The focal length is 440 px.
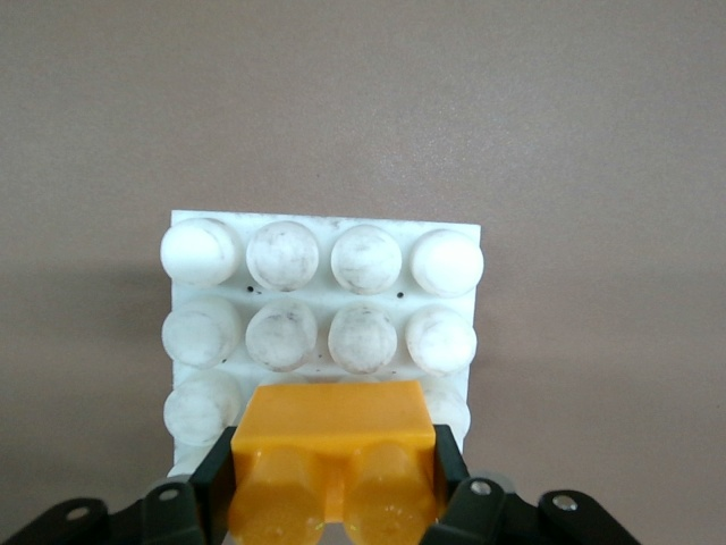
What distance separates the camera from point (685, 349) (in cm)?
20.2

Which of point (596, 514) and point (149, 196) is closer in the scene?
point (596, 514)

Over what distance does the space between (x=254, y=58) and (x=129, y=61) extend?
5.0 centimetres

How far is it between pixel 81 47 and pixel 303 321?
0.142m

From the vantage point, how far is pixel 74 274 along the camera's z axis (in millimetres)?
188

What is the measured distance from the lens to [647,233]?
0.194 metres

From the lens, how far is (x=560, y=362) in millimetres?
201

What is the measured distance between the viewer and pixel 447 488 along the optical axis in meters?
0.119

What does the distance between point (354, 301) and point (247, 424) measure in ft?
0.207

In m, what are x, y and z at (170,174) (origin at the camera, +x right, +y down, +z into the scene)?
(-0.082, -0.043, 0.184)

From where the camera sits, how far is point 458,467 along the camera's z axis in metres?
0.125

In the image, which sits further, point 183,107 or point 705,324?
point 705,324

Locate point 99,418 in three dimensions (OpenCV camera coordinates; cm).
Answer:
(-12.1, 6.4, 19.7)

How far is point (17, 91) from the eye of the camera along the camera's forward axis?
177 mm

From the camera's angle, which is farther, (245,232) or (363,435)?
(245,232)

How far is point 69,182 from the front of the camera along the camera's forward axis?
0.182 meters

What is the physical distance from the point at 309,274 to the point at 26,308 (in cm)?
12.7
